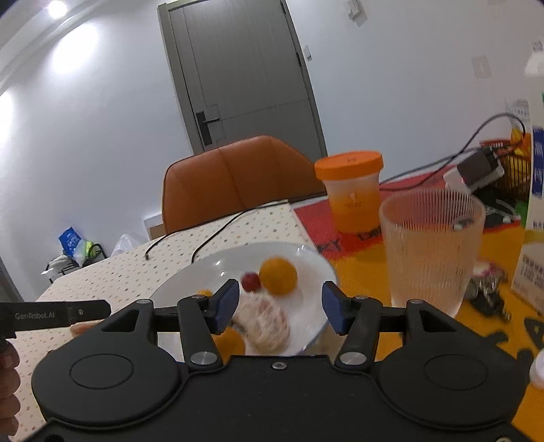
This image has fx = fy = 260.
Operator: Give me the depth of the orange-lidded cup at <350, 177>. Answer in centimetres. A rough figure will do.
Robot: About 33 centimetres
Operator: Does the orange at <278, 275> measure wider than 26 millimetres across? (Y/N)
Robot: Y
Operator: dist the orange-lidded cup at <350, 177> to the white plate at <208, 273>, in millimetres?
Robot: About 224 millimetres
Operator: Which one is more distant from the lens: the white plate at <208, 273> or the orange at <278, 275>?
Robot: The white plate
